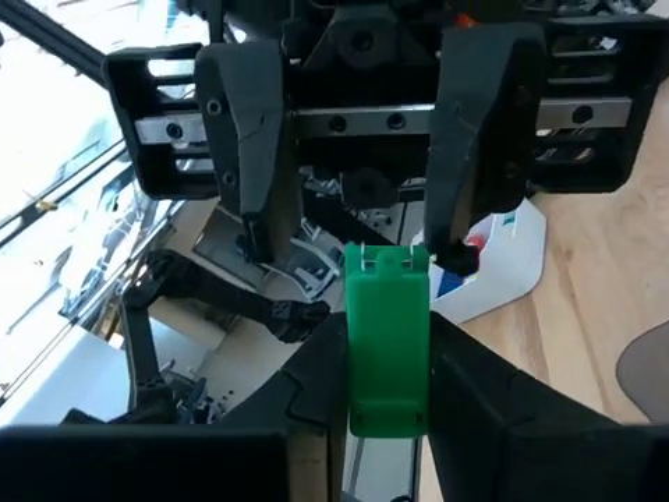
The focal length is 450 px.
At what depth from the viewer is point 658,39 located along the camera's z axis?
0.441ft

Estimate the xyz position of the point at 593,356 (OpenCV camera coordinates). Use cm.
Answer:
(22.0, 9.0, 38.2)

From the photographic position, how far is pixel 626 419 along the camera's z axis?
323mm

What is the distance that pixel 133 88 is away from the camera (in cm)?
16.8

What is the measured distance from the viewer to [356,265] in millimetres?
93

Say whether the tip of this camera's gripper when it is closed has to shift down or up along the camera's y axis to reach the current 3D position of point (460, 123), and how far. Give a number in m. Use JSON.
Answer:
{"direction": "up", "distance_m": 0.052}

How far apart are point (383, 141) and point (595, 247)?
0.380 m

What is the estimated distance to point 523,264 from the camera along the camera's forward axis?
1.632 ft

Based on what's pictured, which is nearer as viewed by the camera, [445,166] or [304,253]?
[445,166]

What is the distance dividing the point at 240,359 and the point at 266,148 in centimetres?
434.2

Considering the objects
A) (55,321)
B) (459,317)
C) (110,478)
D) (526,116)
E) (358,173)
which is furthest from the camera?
(55,321)

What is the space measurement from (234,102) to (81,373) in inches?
172.48

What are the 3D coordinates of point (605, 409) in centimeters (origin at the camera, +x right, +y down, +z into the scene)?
(20.7, 12.1, 34.2)

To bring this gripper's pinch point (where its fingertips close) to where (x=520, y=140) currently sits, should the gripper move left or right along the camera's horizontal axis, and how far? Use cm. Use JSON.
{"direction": "right", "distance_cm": 4.8}

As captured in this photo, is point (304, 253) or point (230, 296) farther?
point (304, 253)

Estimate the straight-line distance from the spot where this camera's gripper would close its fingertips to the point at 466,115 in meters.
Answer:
0.061

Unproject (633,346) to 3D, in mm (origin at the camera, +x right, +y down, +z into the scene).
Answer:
(169, 54, 253)

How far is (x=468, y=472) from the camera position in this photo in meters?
0.070

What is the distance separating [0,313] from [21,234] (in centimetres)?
61.9

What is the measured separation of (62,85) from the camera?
10.673 ft

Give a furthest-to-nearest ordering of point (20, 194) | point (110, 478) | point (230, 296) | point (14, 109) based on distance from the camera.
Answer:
point (20, 194) > point (14, 109) > point (230, 296) > point (110, 478)

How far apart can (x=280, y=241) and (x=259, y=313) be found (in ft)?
2.558

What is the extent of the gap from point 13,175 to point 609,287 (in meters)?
3.818

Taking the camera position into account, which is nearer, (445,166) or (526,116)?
(445,166)

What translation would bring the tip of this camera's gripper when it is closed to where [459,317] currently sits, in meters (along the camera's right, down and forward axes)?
(0.150, 0.066, 0.474)

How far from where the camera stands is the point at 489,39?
12.9 centimetres

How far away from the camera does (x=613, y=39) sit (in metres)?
0.145
